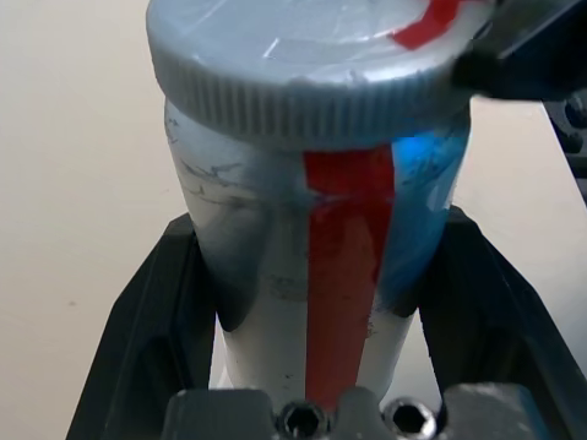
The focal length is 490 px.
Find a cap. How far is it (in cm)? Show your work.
Pixel: (359, 55)
Opposite edges: (151, 51), (477, 32)
Size in pixels = sqrt((477 - 151)**2 + (51 - 32)**2) = 327 px
True size ~ 4.4 cm
Distance from the camera = focal length * true size / size in pixels = 490 * 4.4 / 327 = 6.6 cm
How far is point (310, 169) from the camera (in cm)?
6.7
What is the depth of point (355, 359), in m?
0.101
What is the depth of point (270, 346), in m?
0.100
